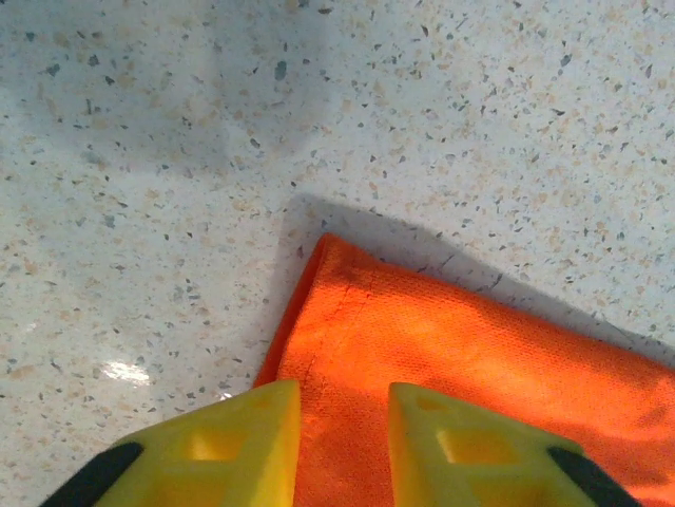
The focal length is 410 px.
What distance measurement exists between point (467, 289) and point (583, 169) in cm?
6.1

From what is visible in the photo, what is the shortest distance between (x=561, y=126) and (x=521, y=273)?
55 mm

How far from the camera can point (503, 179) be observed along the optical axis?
14.6cm

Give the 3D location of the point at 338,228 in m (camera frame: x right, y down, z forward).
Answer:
(0.000, -0.008, 0.140)

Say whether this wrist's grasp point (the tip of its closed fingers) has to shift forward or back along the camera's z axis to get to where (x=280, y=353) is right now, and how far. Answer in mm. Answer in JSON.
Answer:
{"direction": "forward", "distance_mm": 52}

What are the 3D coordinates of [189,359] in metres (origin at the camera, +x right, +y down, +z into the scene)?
(-0.052, 0.038, 0.145)

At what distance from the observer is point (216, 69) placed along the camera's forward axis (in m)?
0.118

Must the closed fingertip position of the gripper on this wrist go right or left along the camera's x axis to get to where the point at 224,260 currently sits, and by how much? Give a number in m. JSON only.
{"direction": "left", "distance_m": 0.039}

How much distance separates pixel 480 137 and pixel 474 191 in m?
0.018

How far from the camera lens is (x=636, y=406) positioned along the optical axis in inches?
6.84

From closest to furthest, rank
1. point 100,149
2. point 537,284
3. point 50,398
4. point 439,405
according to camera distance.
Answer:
point 439,405 < point 100,149 < point 50,398 < point 537,284

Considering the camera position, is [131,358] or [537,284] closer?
[131,358]

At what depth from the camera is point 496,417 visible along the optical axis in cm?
7.1

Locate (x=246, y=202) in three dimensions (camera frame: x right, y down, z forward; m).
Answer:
(-0.029, -0.016, 0.132)

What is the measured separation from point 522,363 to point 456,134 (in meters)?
0.088

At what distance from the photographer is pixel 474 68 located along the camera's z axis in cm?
13.2

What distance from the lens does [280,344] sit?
0.476 ft

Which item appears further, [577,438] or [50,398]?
[577,438]

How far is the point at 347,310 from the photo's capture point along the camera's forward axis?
0.137m

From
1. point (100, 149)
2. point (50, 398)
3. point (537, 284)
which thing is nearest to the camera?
point (100, 149)

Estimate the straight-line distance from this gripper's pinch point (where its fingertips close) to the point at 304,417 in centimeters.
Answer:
6.4

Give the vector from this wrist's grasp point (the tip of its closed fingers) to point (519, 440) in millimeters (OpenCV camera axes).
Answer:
(28, -5, -29)

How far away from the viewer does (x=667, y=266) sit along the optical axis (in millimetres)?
172

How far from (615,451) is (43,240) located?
0.242 meters

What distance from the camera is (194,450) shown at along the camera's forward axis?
0.070 m

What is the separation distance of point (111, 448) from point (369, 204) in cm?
10.1

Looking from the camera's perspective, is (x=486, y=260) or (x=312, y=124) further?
(x=486, y=260)
